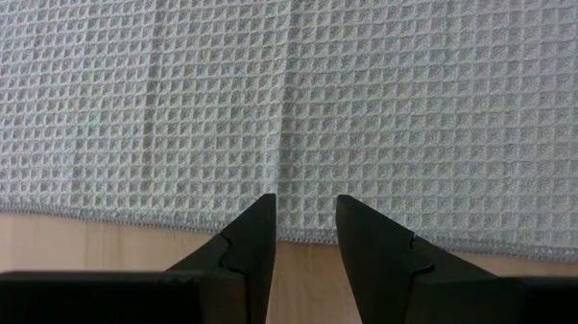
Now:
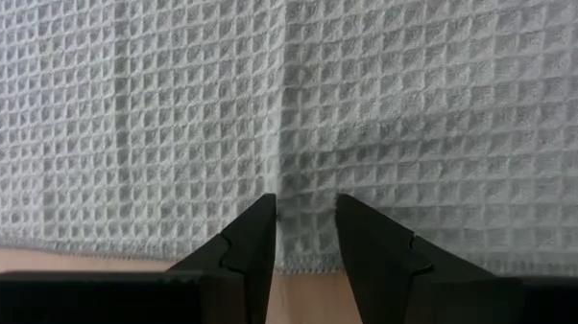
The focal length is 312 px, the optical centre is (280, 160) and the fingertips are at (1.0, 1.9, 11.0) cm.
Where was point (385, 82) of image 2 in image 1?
[353, 105]
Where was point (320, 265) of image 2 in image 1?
[303, 236]
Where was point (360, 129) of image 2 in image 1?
[336, 138]
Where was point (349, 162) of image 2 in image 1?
[328, 161]
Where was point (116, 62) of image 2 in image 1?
[150, 69]
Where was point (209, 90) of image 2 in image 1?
[223, 97]
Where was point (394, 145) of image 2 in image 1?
[359, 151]
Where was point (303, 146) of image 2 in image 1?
[296, 145]
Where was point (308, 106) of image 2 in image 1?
[300, 117]
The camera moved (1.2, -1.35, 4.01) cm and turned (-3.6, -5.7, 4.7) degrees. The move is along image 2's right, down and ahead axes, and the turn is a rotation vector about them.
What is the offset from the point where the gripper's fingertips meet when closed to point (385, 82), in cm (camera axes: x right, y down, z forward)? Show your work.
Match in image 1: (353, 105)
Lens distortion: small
Corrected for the turn = (353, 105) rotated by (3.6, 5.7, -4.7) degrees = (382, 75)
Disparity in y = 75 - 82 = -7 px, too small to triangulate
Depth by eye: about 10.5 cm
Right of the camera = (x - centre x) * depth / focal length = (385 - 280) * 10.5 / 312 = 3.5 cm
Down from the camera = (y - centre y) * depth / focal length = (82 - 160) * 10.5 / 312 = -2.6 cm
From the fingertips = (right, down, depth) - fingertips = (3.5, -2.6, 10.5) - (1.0, 1.9, 11.0) = (2.5, -4.5, -0.5) cm
Would closing now pinch that exact spot? no
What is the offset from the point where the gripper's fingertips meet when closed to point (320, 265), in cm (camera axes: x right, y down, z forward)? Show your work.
Match in image 1: (303, 236)
Lens distortion: small
Corrected for the turn = (303, 236) rotated by (3.6, 5.7, -4.7) degrees = (339, 213)
Disparity in y = 213 - 265 = -52 px
Pixels from centre = 213 - 160 = 53 px
Depth = (focal length * move down - pixels from centre * move ahead) / disparity = (312 * (-1.35) - 53 * 4.01) / (-52) = (-421.2 - 212.53) / (-52) = -633.73 / (-52) = 12.2 cm
Right of the camera = (x - centre x) * depth / focal length = (320 - 280) * 12.2 / 312 = 1.6 cm
Down from the camera = (y - centre y) * depth / focal length = (265 - 160) * 12.2 / 312 = 4.1 cm
From the fingertips = (right, down, depth) - fingertips = (1.6, 4.1, 12.2) - (1.0, 1.9, 11.0) = (0.6, 2.2, 1.2) cm
Would closing now pinch that exact spot? no
